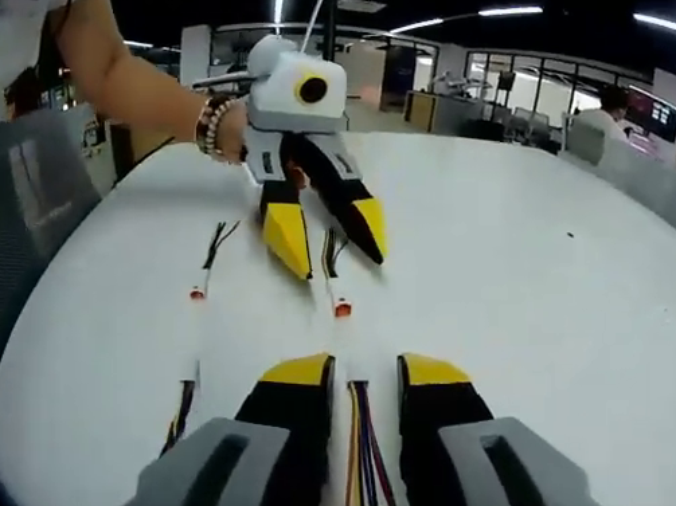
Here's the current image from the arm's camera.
1. From where this photo was taken, how far away is the red connector at pixel x=340, y=305 (millimeters)?
175 millimetres.
2. What is the depth value of the desk at pixel x=524, y=295 (millimeters)?
182 millimetres.
3. i need the depth for the spot at x=280, y=54
(Unit: millimeters)
185 millimetres.
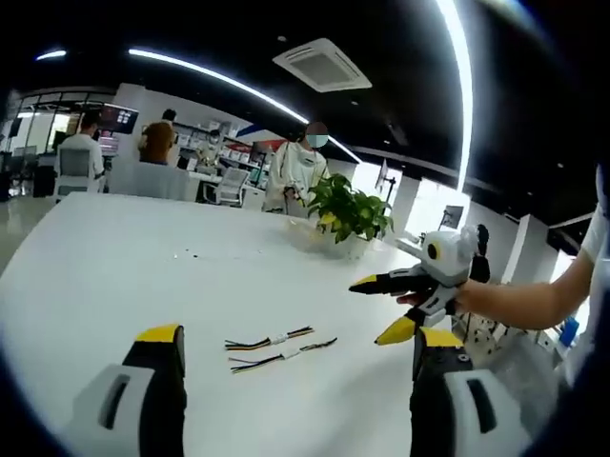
4. From where this photo was taken, how far away is the desk at pixel x=386, y=309 (millimeters)?
486 millimetres.
5. What is the depth value of the spot at x=186, y=171 (millimeters)?
896 millimetres.
6. i need the depth for the spot at x=294, y=303
(Unit: millimeters)
397 millimetres.
